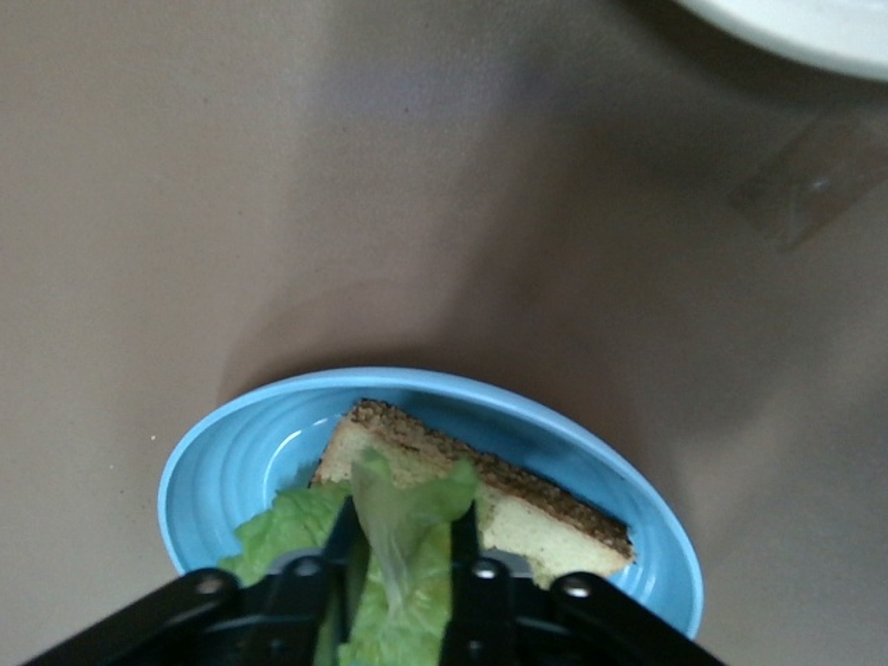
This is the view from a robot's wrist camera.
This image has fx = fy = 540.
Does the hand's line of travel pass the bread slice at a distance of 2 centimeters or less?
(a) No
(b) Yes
a
